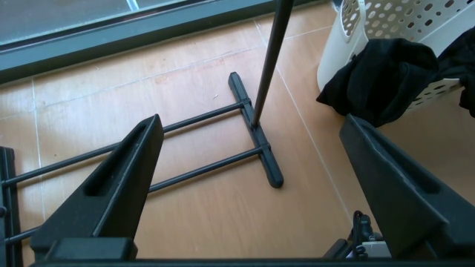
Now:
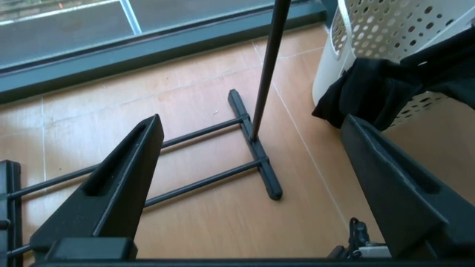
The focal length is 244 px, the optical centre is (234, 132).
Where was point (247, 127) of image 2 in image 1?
[248, 112]
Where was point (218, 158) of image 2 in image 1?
[218, 144]
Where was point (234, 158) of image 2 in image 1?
[235, 144]
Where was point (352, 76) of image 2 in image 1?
[363, 60]
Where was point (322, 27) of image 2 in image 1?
[330, 4]
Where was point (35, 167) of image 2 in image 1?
[29, 153]
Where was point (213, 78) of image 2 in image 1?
[213, 59]
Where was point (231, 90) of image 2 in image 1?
[231, 73]
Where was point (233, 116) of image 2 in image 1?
[233, 101]
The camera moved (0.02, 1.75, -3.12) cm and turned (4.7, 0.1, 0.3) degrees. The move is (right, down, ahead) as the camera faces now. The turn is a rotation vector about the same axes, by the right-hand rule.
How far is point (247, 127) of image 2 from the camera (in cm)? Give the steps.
In image 1: (248, 112)
Lens distortion: small
Corrected for the turn = (248, 112) rotated by (-4.7, -0.1, -0.3) degrees = (247, 132)
Parallax in y = 132 - 127 = 5 px, too small to triangulate
Depth by eye: about 80.6 cm
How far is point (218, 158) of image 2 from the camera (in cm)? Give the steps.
In image 1: (218, 144)
Lens distortion: small
Corrected for the turn = (218, 144) rotated by (-4.7, -0.1, -0.3) degrees = (218, 164)
Parallax in y = 164 - 158 = 6 px, too small to triangulate
Depth by eye: about 77.6 cm
